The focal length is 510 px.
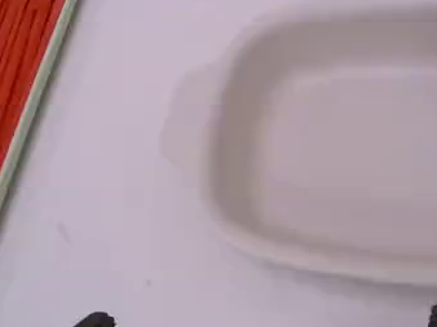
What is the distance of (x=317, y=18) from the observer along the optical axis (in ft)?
0.909

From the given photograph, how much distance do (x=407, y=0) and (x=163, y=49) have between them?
0.566 ft

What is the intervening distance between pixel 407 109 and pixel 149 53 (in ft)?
0.609

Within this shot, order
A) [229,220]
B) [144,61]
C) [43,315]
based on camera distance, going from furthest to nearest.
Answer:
[144,61] → [43,315] → [229,220]

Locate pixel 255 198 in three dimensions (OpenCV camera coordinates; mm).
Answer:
(22, 20, 290)

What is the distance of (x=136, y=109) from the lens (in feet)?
1.147

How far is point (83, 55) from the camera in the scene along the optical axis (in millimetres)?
390

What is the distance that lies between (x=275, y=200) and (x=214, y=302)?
0.064 metres

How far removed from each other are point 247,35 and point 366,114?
0.081 m

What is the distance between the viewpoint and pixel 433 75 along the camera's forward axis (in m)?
0.274

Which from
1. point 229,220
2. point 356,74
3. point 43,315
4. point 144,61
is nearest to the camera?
point 229,220

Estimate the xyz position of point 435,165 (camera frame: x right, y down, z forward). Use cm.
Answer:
(11.3, 0.1, 25.5)

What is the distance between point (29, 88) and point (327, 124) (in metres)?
0.225

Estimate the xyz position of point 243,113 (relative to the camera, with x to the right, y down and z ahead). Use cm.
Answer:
(1.5, -2.9, 29.2)

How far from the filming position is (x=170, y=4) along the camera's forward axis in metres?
0.376

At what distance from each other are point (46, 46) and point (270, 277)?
0.814 feet

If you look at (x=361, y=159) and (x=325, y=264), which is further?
(x=361, y=159)

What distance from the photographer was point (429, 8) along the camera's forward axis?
0.834ft

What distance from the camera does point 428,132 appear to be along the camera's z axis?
0.863ft

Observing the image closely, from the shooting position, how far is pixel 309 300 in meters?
0.257

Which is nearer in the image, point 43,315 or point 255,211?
point 255,211

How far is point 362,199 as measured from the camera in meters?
0.264

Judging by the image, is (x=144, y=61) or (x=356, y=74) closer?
(x=356, y=74)
